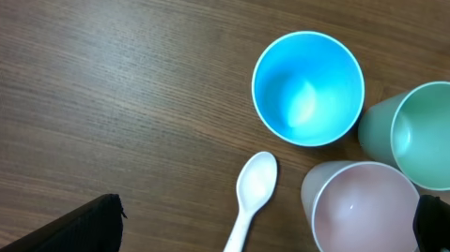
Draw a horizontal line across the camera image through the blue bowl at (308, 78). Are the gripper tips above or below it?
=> Below
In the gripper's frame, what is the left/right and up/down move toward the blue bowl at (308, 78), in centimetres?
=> Right 3.6 cm, down 3.1 cm
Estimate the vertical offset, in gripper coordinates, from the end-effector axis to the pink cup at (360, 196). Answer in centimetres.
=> Down 11.1 cm
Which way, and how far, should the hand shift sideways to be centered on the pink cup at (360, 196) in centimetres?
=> Right 7.6 cm
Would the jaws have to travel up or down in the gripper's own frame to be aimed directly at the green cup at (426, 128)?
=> Down
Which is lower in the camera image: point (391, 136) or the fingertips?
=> The fingertips
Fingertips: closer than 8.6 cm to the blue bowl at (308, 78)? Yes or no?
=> No
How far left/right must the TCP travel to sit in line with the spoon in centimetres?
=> Left 1.2 cm
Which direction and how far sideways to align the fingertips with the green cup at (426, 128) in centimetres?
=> Right 14.2 cm
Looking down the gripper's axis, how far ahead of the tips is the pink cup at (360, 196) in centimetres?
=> 12.4 cm
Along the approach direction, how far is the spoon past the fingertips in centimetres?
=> 13.8 cm
